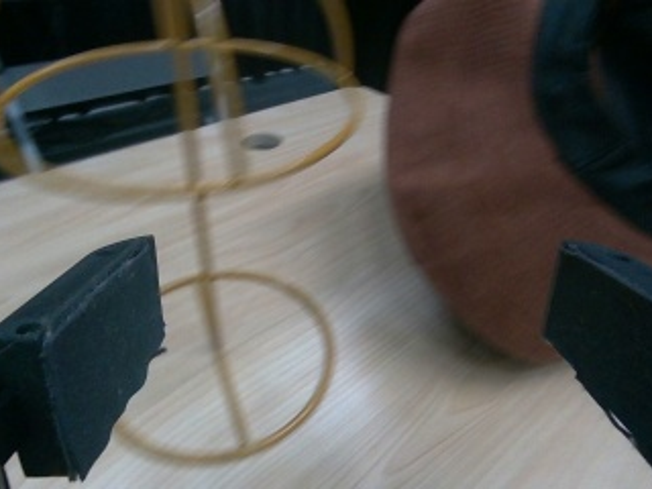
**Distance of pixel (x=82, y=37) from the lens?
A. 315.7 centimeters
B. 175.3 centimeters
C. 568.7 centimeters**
B

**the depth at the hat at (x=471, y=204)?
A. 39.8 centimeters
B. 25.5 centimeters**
B

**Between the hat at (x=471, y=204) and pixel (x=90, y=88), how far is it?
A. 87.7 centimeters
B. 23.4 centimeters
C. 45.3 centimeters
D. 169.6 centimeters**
D

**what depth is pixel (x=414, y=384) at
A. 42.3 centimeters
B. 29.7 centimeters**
B

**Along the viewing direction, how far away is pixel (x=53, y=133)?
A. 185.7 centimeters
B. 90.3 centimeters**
A

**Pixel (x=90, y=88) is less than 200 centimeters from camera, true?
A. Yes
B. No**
A

